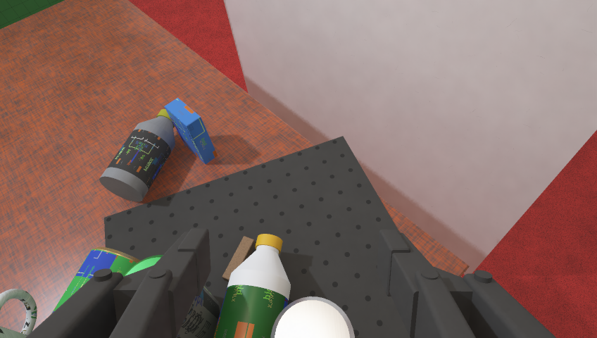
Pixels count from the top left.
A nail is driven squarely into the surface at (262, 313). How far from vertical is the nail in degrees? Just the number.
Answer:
28
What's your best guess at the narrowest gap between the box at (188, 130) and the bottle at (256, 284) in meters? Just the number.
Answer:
0.167
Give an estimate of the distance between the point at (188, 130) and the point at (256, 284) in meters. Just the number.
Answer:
0.229
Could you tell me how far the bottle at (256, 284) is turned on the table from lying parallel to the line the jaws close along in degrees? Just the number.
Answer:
81
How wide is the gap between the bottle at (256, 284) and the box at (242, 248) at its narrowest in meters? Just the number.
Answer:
0.010
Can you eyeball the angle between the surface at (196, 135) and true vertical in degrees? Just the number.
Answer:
0
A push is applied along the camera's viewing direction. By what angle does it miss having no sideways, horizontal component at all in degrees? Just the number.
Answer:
36
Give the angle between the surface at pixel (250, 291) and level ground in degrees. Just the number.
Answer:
1
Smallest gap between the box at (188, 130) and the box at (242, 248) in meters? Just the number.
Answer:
0.144
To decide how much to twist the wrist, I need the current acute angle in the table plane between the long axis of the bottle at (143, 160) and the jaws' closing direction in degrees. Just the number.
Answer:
74
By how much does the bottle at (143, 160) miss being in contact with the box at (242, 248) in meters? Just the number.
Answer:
0.154
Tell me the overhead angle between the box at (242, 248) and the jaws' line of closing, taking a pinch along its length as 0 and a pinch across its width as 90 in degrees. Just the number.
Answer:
67
